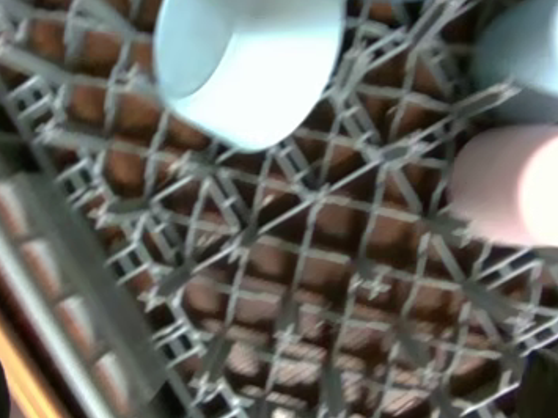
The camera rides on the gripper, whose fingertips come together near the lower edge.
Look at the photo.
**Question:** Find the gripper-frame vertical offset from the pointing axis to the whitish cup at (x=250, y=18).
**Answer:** It's 5.5 centimeters up in the gripper's frame.

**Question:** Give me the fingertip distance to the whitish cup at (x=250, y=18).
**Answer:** About 18.7 centimeters straight-line.

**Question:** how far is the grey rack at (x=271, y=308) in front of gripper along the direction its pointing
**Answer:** Looks like 22.3 centimeters.

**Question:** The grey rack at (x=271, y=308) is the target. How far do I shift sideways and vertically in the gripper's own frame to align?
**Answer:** It's 0.5 centimeters right and 13.7 centimeters down.

